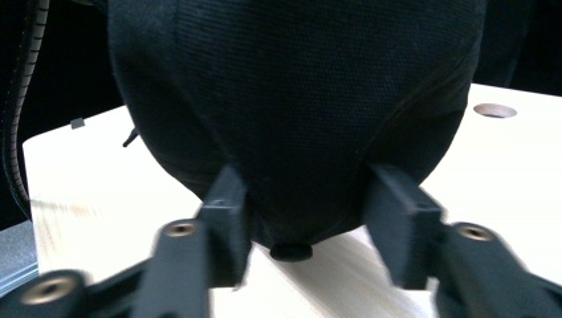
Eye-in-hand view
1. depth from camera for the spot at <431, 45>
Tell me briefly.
I'd say 0.068 metres.
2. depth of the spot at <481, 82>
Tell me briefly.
Close to 1.429 metres.
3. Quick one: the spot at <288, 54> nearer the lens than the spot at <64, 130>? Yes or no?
Yes.
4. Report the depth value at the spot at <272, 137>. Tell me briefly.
0.086 metres.
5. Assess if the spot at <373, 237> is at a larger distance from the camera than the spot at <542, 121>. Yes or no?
No.
